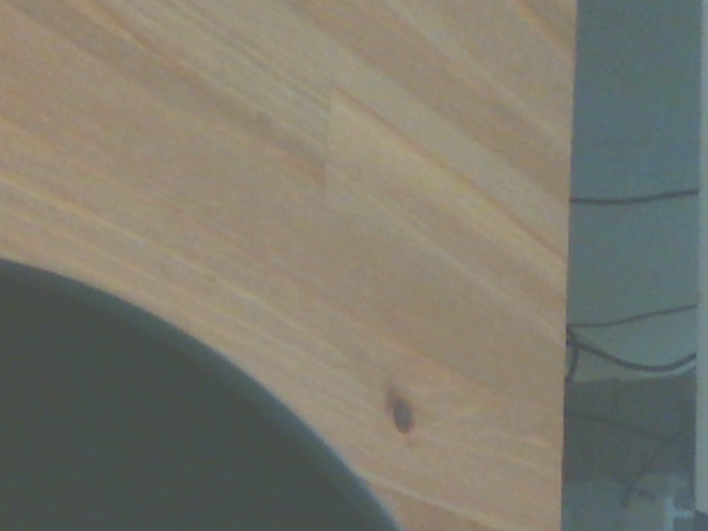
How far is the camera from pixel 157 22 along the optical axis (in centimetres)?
44.0

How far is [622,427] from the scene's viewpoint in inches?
34.55

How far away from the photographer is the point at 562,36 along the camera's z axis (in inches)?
26.53

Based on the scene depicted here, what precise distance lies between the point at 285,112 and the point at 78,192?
0.108 m

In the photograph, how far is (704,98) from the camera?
0.820 meters

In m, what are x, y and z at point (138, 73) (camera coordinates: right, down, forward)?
(-0.065, -0.058, 0.429)

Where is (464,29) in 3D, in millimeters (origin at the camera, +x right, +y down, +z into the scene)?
(45, -97, 598)

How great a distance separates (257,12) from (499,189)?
161 mm

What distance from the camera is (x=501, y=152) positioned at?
60.9cm

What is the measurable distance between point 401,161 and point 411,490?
0.412ft

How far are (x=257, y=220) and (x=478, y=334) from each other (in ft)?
0.461

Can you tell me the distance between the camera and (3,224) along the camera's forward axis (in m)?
0.374

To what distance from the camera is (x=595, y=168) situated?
143.2cm

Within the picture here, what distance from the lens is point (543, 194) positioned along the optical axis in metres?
0.635

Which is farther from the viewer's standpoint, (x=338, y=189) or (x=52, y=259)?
(x=338, y=189)

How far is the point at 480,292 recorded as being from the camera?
22.74 inches

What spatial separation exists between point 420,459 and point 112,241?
0.551 feet

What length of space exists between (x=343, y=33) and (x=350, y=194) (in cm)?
6.0

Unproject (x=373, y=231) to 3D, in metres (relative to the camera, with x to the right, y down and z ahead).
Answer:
(0.007, -0.012, 0.519)
